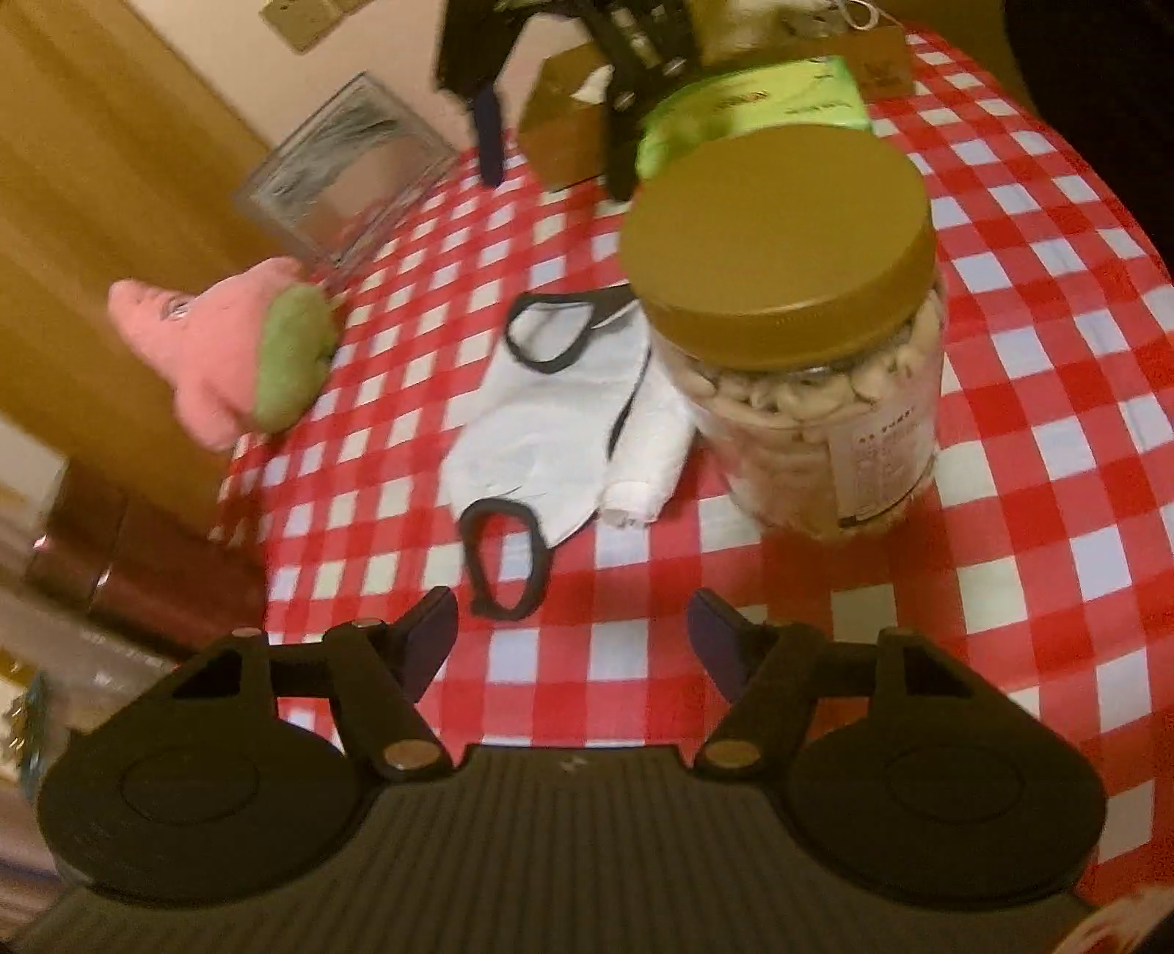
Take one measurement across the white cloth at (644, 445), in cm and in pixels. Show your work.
Actual size ≈ 2.8 cm
Edge pixels: (620, 436), (684, 460)
Size in pixels = √((684 − 620)² + (460 − 436)²) = 68 px
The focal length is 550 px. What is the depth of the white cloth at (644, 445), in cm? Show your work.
Depth = focal length × actual size ÷ size in pixels = 550 × 2.8 ÷ 68 = 22.6 cm
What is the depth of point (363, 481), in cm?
35.4
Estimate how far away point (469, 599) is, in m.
0.257
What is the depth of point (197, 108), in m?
0.469
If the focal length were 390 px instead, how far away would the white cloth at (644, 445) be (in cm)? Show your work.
Depth = focal length × actual size ÷ size in pixels = 390 × 2.8 ÷ 68 = 16.1 cm
